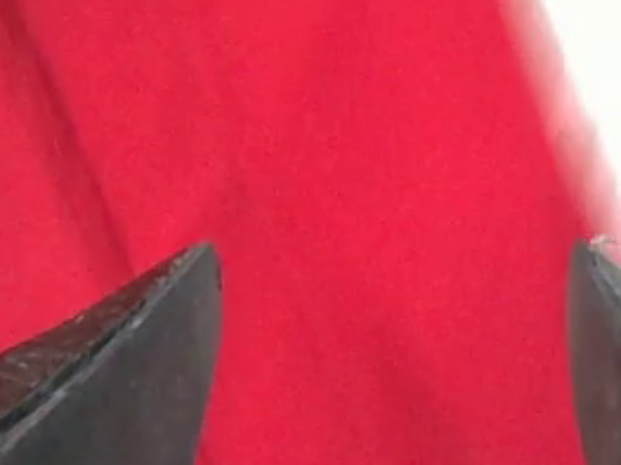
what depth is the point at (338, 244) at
~0.296 metres
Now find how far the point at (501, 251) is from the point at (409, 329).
~0.039 metres
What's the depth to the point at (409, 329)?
~0.298 metres
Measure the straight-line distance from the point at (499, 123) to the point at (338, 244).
~0.063 metres
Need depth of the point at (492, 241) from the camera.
~0.288 metres
